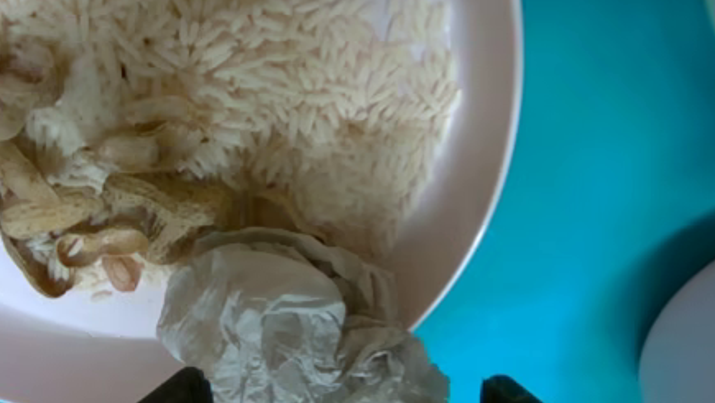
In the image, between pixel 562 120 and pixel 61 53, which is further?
pixel 562 120

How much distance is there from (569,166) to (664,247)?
0.038 meters

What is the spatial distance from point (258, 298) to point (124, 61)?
0.054 m

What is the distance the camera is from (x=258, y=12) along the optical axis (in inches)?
4.23

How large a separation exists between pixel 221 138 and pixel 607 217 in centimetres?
10.0

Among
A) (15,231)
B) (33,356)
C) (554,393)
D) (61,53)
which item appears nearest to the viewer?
(61,53)

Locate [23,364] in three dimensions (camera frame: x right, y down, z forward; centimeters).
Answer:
(-9.6, 4.7, 15.1)

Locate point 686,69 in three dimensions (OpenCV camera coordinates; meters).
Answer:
(0.074, -0.030, 0.121)

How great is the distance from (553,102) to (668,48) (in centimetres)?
2.6

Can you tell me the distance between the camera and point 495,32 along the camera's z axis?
0.330ft

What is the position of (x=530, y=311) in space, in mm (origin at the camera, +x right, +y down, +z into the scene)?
(51, 32, 158)

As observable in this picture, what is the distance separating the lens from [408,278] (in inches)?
5.27

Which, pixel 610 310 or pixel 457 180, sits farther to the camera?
pixel 610 310

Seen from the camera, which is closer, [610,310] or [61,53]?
[61,53]

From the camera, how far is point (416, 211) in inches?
5.20

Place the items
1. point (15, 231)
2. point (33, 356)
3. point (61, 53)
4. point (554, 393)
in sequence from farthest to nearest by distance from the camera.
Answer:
point (554, 393) > point (33, 356) > point (15, 231) > point (61, 53)

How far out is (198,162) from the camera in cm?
11.8

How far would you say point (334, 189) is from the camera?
0.130 meters

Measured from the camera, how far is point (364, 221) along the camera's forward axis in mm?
135

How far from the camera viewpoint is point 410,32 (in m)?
0.113

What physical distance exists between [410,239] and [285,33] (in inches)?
2.28

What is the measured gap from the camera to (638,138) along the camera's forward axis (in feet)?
0.426

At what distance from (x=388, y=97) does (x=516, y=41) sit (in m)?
0.032
